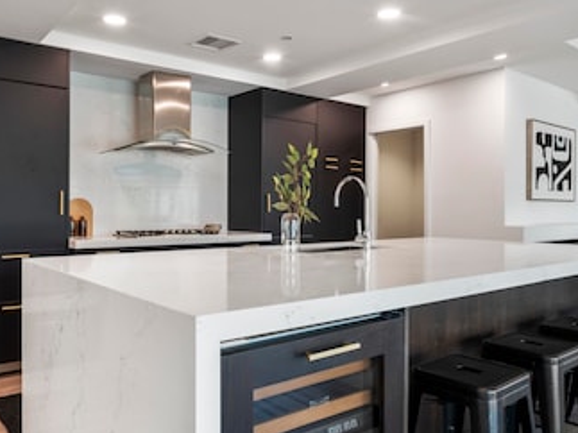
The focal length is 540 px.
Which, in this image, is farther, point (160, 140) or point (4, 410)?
point (160, 140)

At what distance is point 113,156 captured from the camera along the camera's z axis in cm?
493

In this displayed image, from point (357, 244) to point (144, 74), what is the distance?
2.82 m

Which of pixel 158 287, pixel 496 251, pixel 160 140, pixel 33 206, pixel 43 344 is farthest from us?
pixel 160 140

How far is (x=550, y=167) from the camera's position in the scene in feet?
18.3

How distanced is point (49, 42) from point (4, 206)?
1.30m

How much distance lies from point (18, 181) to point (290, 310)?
129 inches

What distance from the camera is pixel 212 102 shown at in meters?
5.68

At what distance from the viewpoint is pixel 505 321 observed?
99.5 inches

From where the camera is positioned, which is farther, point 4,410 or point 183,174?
point 183,174

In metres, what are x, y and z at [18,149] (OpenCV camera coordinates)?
(-1.93, -0.48, 3.80)

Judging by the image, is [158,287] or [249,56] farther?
[249,56]

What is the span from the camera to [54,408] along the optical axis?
1849mm

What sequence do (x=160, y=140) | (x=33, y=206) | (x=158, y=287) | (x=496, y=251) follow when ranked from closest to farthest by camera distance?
(x=158, y=287), (x=496, y=251), (x=33, y=206), (x=160, y=140)

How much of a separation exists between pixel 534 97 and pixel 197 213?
3.56 meters

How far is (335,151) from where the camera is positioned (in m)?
5.89

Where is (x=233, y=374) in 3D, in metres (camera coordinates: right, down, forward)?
(-0.12, 0.33, 1.10)

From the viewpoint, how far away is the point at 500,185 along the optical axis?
5012 mm

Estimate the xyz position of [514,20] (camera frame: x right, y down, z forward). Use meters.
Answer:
(1.51, -1.32, 3.67)

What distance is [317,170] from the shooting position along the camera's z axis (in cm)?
575

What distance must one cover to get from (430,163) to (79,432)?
4.64 meters

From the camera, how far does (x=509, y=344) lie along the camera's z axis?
211 cm

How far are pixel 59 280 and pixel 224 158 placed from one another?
4.04m
